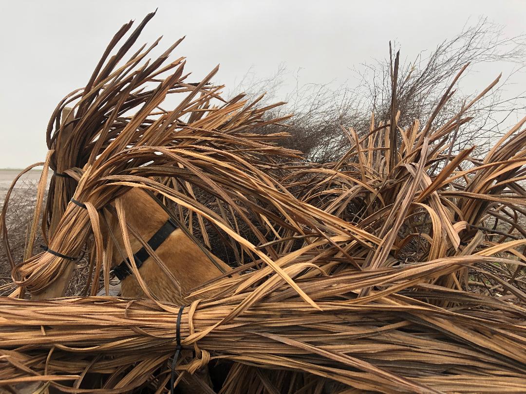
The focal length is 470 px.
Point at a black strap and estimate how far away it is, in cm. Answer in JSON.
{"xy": [143, 251], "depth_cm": 83.3}
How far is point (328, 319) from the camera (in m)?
0.62
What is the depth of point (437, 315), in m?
0.62
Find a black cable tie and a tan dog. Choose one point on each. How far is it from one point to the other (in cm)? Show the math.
Black cable tie: pixel (57, 253), depth ≈ 77.0 cm
Tan dog: pixel (167, 252), depth ≈ 84.5 cm
Offset across the image ≈ 16.4 cm
Depth offset = 84.5 − 77.0 = 7.5 cm
Total distance = √(offset across the image² + depth offset²) = √(16.4² + 7.5²) = 18.0 cm
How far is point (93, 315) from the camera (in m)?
0.65
